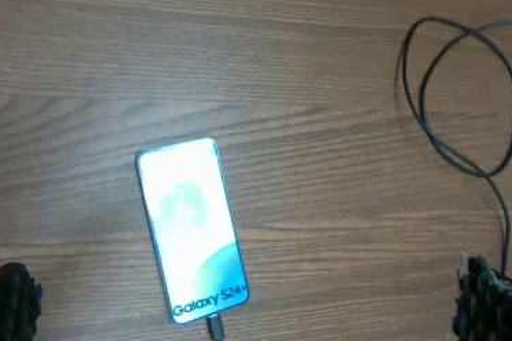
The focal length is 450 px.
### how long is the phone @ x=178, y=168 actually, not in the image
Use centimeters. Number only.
15.8

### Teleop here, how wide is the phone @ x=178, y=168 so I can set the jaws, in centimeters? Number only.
7.6

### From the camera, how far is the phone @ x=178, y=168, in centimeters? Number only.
41.2

